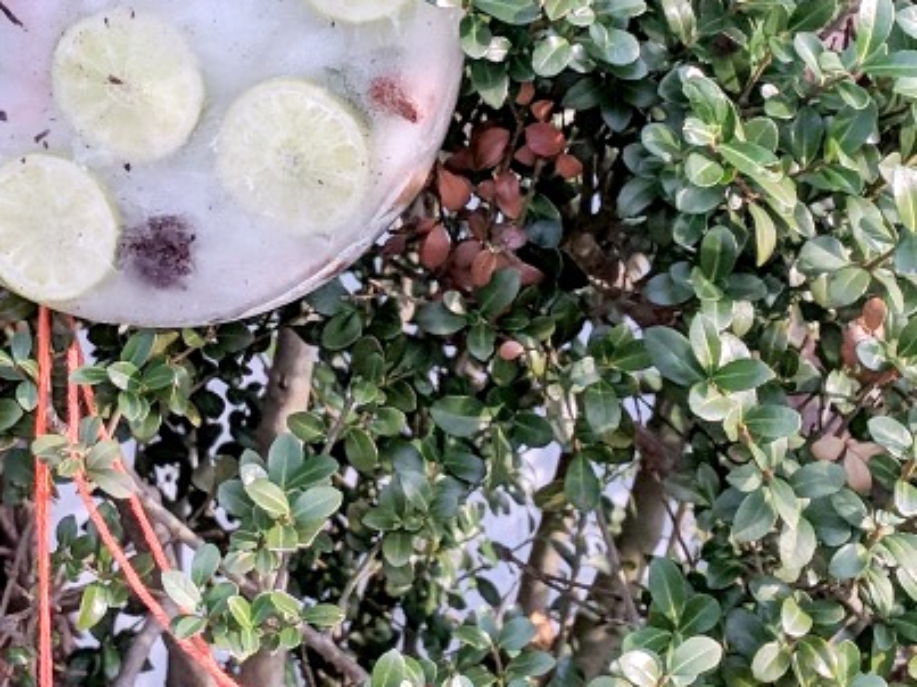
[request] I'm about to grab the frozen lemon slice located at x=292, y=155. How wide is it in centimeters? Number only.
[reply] 5.1
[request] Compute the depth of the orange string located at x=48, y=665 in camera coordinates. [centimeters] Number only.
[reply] 83.8
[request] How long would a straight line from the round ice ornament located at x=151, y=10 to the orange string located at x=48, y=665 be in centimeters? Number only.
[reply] 22.1
